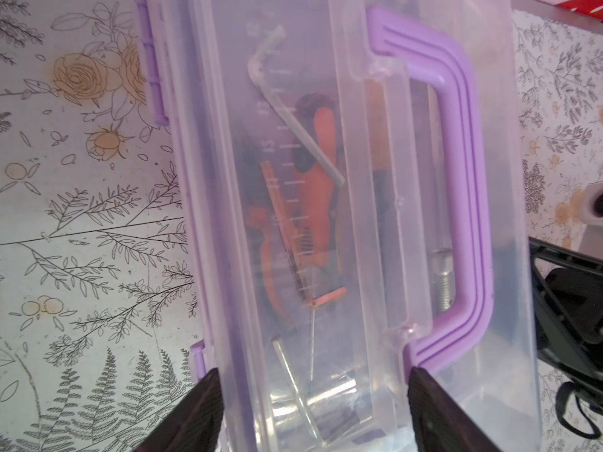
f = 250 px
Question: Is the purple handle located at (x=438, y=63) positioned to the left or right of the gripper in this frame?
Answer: Right

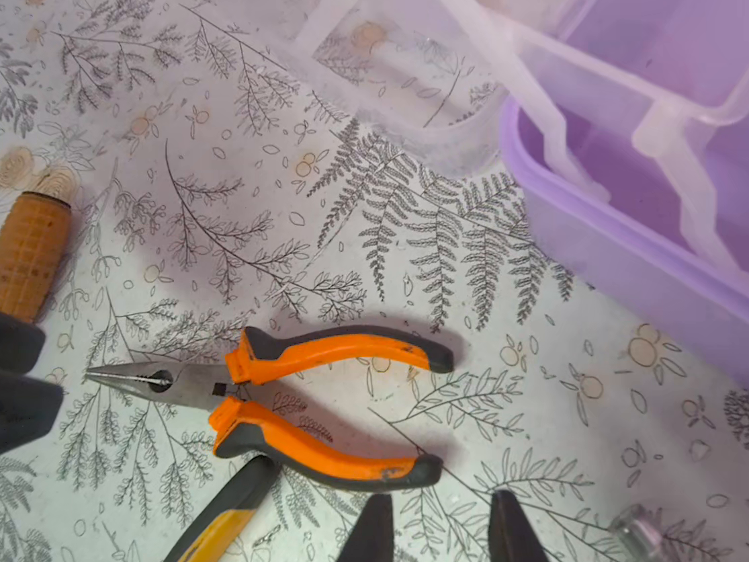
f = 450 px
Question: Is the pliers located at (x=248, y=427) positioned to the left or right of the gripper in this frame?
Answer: Left

